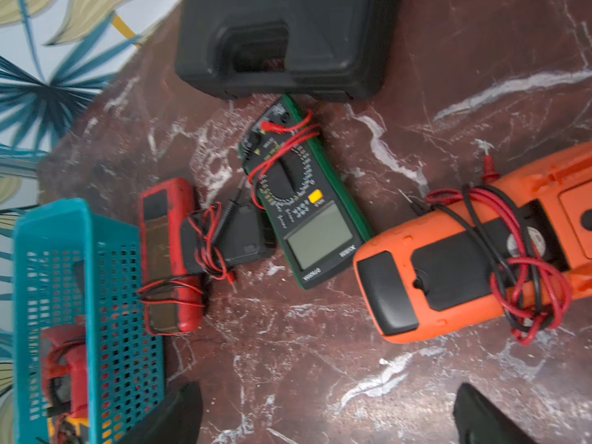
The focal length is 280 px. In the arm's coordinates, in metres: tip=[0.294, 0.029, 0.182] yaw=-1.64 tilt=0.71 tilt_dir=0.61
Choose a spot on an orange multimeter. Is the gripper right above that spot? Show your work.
Orange multimeter: pixel (505, 244)
Where the gripper would land: (403, 325)
Offset right in the picture ≈ 0.063 m
Offset up in the picture ≈ 0.055 m
Picture right, in the arm's axes = (cos(yaw), sin(yaw)) = (cos(-1.64), sin(-1.64)) = (-0.069, -0.998)
Picture up, in the arm's axes = (-sin(yaw), cos(yaw)) = (0.998, -0.069)
Move = offset right × picture right + offset up × picture up = 0.063 × (-0.069, -0.998) + 0.055 × (0.998, -0.069) = (0.051, -0.067) m
Goal = tip + move = (0.294, 0.029) + (0.051, -0.067) = (0.345, -0.038) m
Length of the move = √(0.051² + (-0.067)²) = 0.084 m
Lined up (within 0.02 m)? 0.084 ≥ 0.02, so no
